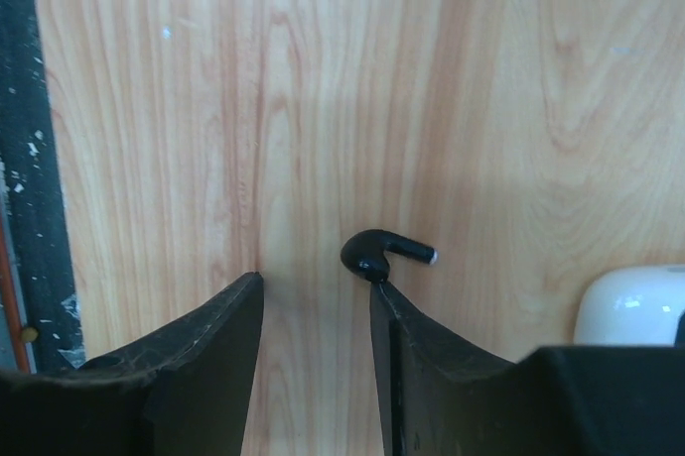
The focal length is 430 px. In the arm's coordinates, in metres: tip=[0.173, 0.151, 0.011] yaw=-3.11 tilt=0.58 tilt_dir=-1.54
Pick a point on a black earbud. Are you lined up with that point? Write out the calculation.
Black earbud: pixel (365, 247)
Going straight down, the gripper lands at: (314, 283)
Gap right in the image ≈ 0.017 m
Gap up in the image ≈ 0.015 m
Image right, in the arm's axes = (cos(yaw), sin(yaw)) = (cos(-3.11), sin(-3.11)) = (-1.000, -0.032)
Image up, in the arm's axes = (-sin(yaw), cos(yaw)) = (0.032, -1.000)
Move = gap right × image right + gap up × image up = 0.017 × (-1.000, -0.032) + 0.015 × (0.032, -1.000) = (-0.017, -0.016) m
Goal = tip + move = (0.173, 0.151) + (-0.017, -0.016) = (0.156, 0.135) m
Distance to move = √((-0.017)² + (-0.016)²) = 0.023 m
Lined up (within 0.02 m)? 0.023 ≥ 0.02, so no
